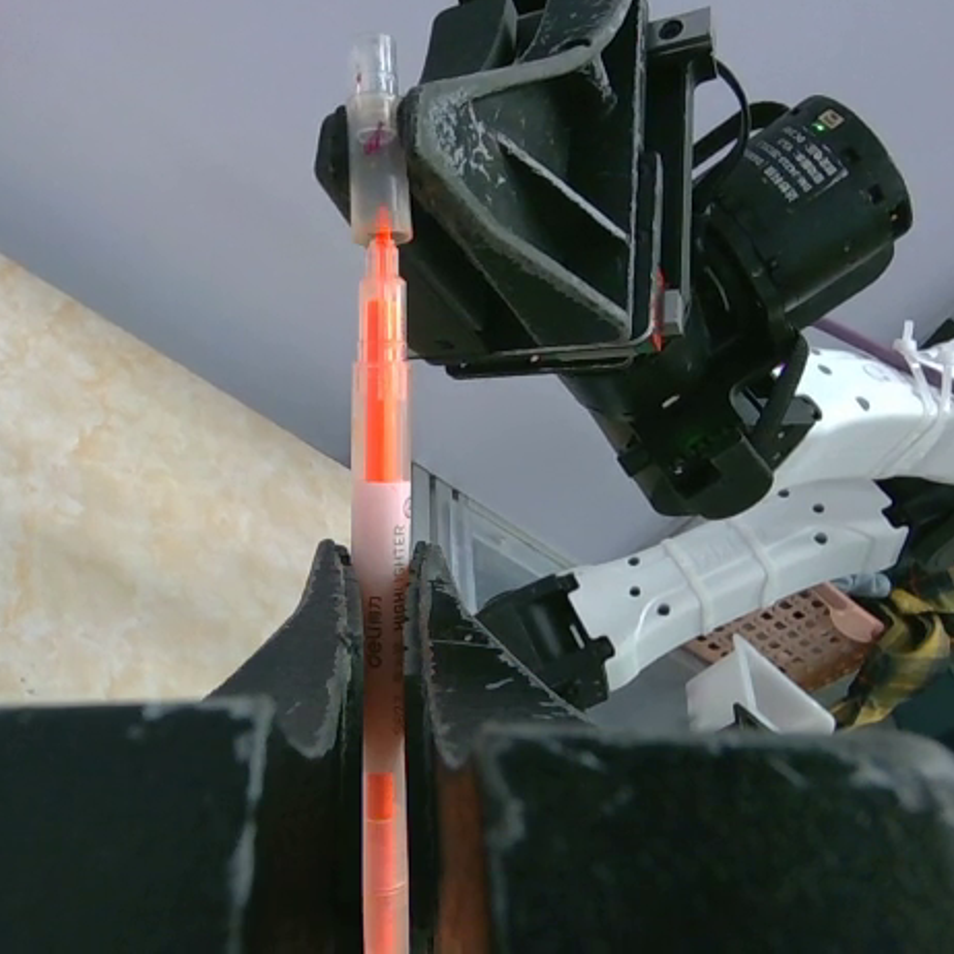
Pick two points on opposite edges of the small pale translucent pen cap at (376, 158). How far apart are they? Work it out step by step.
Physical size ≈ 3.2 cm
Edges: (368, 36), (382, 236)
Size in the image = sqrt((382 - 368)^2 + (236 - 36)^2) = 200 px
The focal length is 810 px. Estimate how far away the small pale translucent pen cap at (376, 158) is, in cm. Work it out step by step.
Distance from the camera = focal length * physical size / size in the image = 810 * 3.2 / 200 = 13.0 cm
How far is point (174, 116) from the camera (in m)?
0.618
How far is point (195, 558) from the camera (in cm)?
54.3
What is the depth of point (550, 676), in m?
0.463
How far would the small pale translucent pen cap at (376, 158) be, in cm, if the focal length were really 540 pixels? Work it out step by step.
Distance from the camera = focal length * physical size / size in the image = 540 * 3.2 / 200 = 8.6 cm
